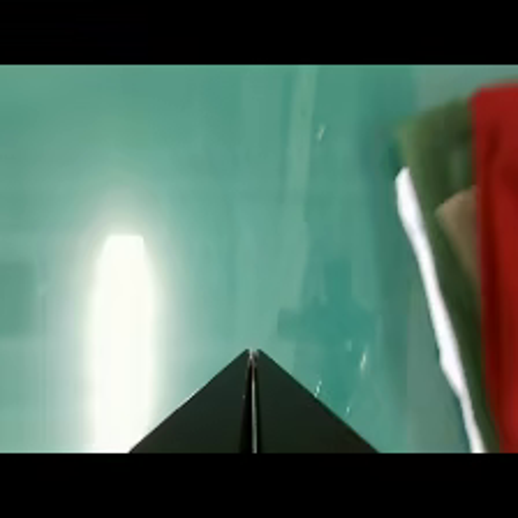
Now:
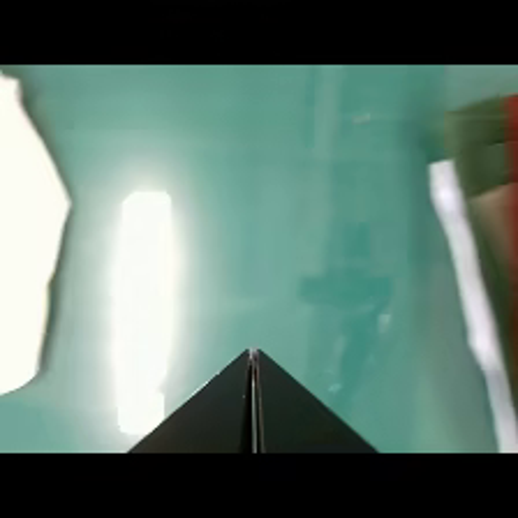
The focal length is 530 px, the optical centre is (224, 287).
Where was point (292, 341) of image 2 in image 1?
hidden
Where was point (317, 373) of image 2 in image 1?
hidden
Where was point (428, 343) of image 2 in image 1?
[399, 362]
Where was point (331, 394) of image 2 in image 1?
hidden
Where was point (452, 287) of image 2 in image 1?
[420, 304]
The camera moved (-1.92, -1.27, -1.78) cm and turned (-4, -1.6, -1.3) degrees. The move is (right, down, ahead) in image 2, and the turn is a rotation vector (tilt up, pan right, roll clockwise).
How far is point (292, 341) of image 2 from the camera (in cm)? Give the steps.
Match in image 1: hidden, so can't triangulate
Estimated depth ≈ 46.2 cm
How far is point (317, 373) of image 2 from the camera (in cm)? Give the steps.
Match in image 1: hidden, so can't triangulate
Estimated depth ≈ 45.9 cm
